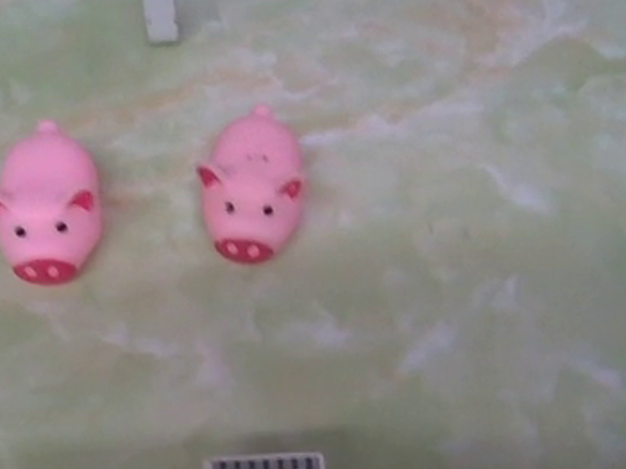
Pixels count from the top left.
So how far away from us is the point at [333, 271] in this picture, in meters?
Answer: 0.220m
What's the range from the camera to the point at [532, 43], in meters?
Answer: 0.294m
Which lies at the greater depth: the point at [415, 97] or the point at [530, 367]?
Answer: the point at [415, 97]
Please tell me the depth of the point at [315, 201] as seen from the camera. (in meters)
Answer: 0.237m
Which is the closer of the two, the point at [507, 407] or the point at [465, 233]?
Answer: the point at [507, 407]
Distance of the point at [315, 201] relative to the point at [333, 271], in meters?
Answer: 0.028m
